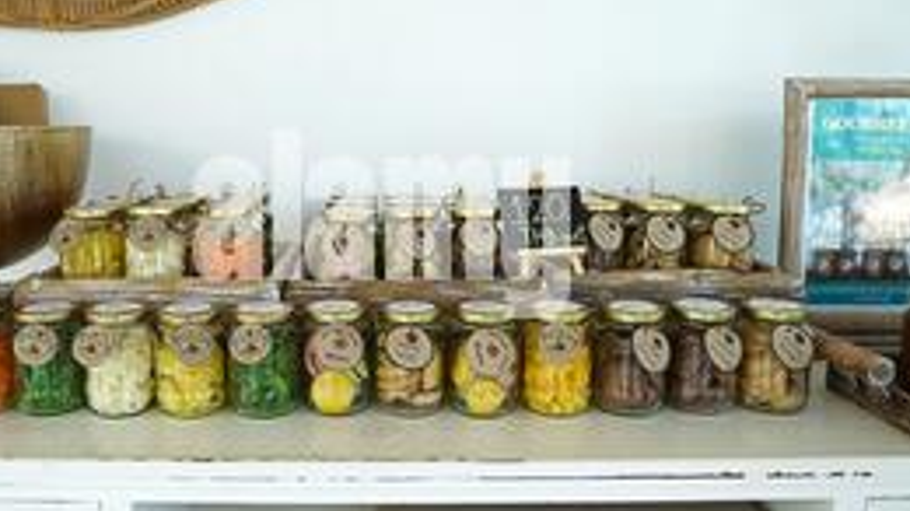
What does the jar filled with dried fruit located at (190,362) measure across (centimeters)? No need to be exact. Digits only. 6
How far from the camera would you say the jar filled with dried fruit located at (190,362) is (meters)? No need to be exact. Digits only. 0.96
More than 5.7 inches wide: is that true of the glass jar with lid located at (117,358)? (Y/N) N
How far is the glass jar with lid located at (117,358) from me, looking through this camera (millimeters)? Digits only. 974
